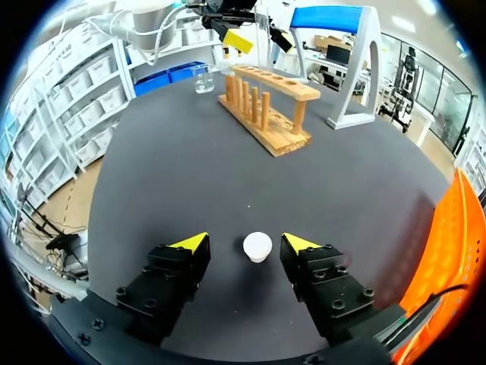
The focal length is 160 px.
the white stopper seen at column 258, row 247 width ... 0.8 inches
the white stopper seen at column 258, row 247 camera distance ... 4.2 inches
